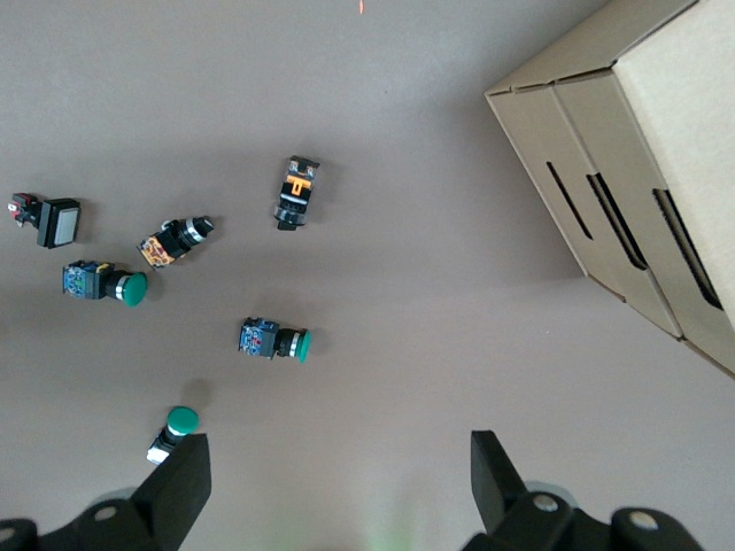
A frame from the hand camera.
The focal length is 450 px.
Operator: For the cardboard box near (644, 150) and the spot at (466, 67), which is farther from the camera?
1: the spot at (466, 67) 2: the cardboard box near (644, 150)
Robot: 1
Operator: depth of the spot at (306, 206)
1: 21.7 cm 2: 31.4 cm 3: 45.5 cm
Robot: 3
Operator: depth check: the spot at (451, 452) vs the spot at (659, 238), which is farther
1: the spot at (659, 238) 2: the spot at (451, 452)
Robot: 2
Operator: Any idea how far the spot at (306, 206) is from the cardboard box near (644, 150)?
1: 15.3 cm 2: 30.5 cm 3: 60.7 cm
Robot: 2
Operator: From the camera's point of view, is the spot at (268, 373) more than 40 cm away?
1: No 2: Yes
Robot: 2
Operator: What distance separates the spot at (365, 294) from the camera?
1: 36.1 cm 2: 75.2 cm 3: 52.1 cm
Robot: 3
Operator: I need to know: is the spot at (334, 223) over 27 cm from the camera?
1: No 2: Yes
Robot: 2
